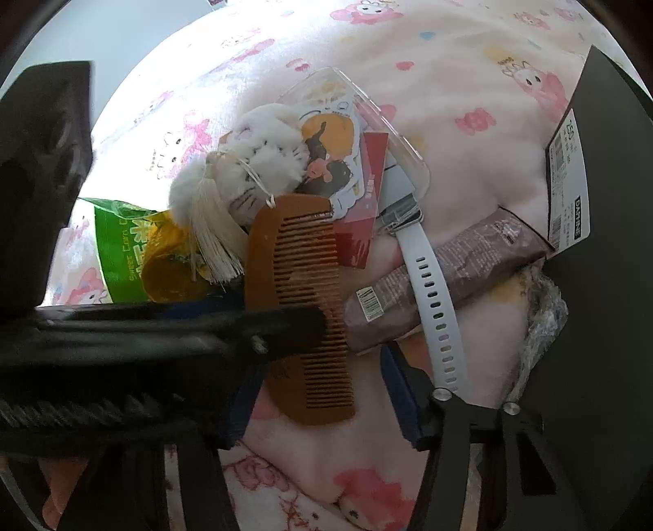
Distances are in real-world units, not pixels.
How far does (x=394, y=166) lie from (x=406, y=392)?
4.60 inches

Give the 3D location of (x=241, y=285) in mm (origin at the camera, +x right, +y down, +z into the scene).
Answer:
(-44, 3, 131)

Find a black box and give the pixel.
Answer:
[604, 286]

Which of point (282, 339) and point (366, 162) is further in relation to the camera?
point (366, 162)

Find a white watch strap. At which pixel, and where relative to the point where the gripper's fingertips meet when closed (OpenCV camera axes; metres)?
(432, 302), offset (0.048, -0.026, -0.023)

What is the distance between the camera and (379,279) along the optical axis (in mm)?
123

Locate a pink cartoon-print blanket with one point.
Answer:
[469,73]

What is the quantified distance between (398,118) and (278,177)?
9.1 cm

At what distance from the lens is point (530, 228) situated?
107 millimetres

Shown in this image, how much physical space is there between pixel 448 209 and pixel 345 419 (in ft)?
0.413

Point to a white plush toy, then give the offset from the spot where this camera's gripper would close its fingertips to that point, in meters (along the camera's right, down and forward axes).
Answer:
[265, 163], offset (-0.032, -0.097, -0.010)

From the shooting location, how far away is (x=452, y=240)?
12.2 cm

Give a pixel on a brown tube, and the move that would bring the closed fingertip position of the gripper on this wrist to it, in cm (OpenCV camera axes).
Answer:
(469, 261), offset (7.3, -4.5, -1.8)

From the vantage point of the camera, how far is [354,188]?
131mm

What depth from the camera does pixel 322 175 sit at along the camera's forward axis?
0.455 feet

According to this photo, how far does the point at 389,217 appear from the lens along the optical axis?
5.03 inches

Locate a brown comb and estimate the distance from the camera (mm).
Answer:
(263, 272), 122 mm

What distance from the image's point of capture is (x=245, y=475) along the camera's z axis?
0.106 m

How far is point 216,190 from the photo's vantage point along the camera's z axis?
11.2 cm

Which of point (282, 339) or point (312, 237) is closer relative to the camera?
point (282, 339)

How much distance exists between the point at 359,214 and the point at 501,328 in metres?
0.097

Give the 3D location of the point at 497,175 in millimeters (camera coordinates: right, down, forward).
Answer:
(107, -64, 118)
